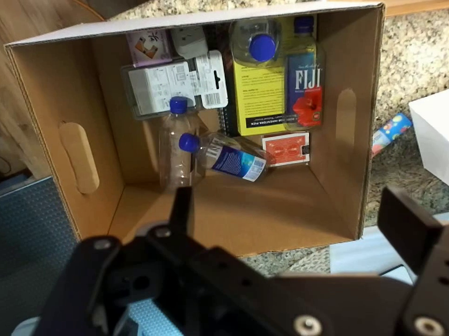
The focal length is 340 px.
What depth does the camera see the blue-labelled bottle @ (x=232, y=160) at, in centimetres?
Looks like 63.0 cm.
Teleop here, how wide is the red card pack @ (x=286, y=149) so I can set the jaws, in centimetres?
8.7 cm
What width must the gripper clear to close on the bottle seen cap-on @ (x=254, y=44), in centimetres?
It's about 3.1 cm across.
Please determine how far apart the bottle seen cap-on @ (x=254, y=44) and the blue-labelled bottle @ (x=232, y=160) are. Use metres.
It's about 0.271 m.
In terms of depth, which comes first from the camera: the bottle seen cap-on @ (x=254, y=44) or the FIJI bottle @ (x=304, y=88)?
The bottle seen cap-on sits closer.
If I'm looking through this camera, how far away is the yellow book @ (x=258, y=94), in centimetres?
Depth: 60.1 cm.
